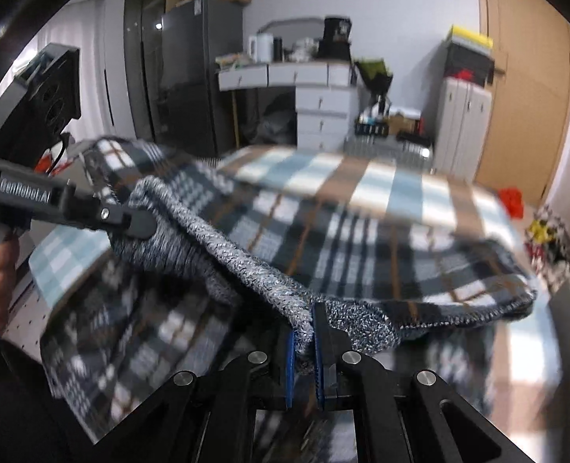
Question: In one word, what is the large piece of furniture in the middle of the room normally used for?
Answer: Sleeping

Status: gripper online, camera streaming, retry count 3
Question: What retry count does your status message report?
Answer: 3 retries

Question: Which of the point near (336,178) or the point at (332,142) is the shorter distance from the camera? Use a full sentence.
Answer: The nearer to the camera, of the point near (336,178) and the point at (332,142), is the point near (336,178).

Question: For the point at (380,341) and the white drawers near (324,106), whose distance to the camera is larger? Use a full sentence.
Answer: Out of the point at (380,341) and the white drawers near (324,106), the one further from the camera is the white drawers near (324,106).

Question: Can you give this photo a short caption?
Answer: A gripper holds up part of a dark fabric in a cluttered bedroom.

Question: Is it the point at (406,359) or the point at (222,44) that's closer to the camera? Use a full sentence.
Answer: Of the point at (406,359) and the point at (222,44), nearest the camera position is the point at (406,359).

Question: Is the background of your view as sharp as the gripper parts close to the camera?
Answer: No, it's blurrier

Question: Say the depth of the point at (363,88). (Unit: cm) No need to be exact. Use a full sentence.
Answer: The distance between the lens and the point at (363,88) is 126cm.

